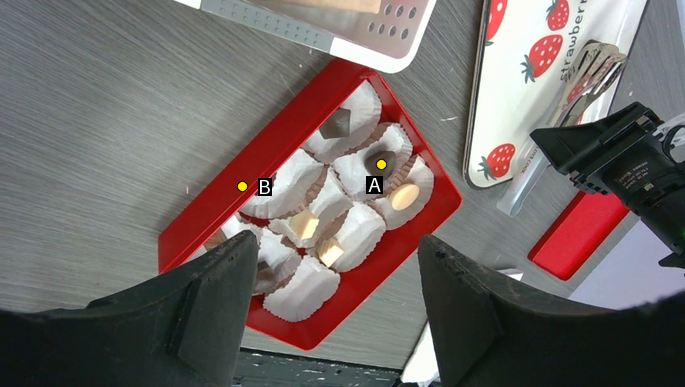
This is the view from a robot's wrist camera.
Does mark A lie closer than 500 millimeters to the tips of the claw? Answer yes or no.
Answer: yes
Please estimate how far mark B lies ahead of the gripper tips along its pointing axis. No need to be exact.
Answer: about 103 millimeters
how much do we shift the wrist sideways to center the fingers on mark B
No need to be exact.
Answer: left by 77 millimeters
